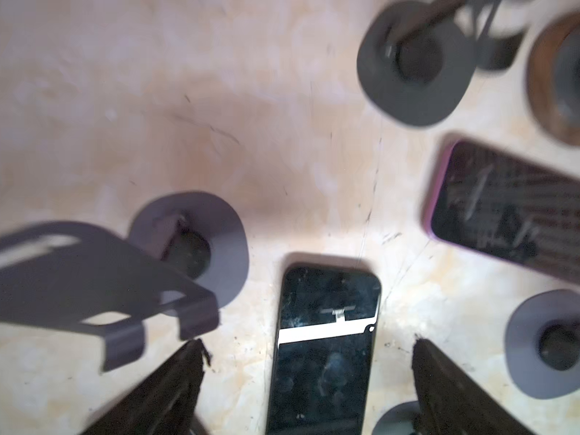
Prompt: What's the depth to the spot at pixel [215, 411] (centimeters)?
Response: 18.9 centimeters

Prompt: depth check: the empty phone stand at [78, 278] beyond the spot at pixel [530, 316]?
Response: no

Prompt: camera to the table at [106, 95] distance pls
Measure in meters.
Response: 0.176 meters

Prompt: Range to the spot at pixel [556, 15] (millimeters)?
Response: 168 millimeters

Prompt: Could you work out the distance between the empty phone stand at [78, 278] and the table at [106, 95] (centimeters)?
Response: 14.4 centimeters

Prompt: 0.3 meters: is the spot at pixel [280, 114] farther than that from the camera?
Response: no

